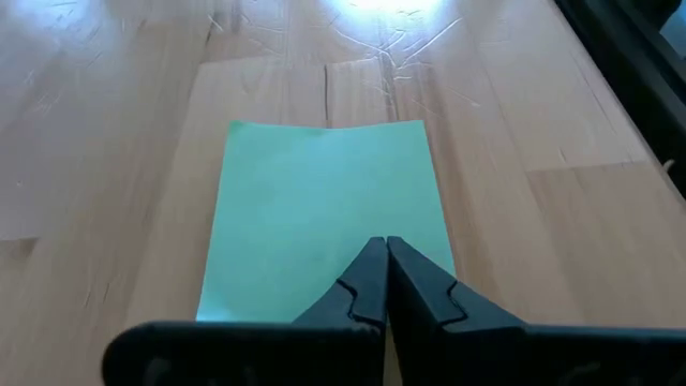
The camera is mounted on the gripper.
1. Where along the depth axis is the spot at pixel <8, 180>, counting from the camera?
0.144 m
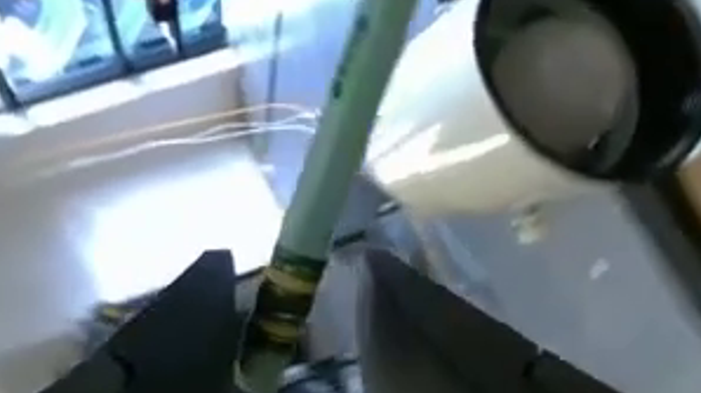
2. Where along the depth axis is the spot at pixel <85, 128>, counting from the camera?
4.507 m
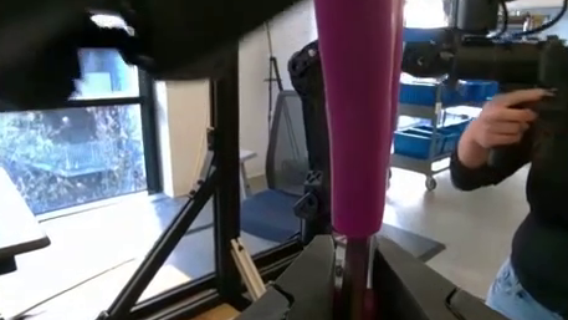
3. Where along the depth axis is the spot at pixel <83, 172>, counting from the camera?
3.161 m
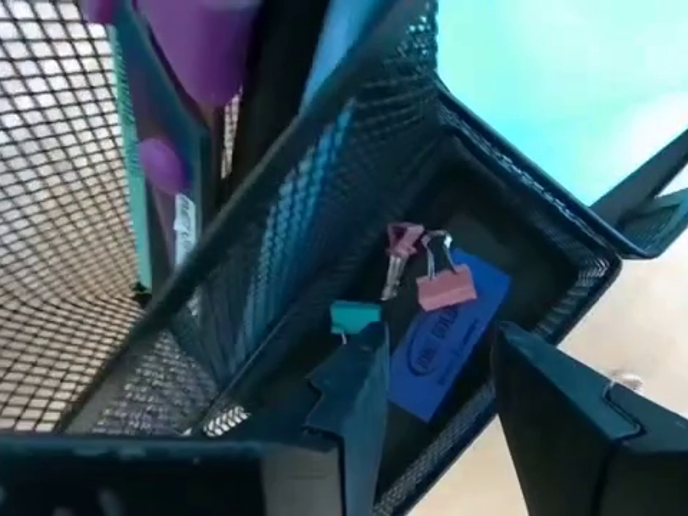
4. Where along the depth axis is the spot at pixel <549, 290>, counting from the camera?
0.140 m
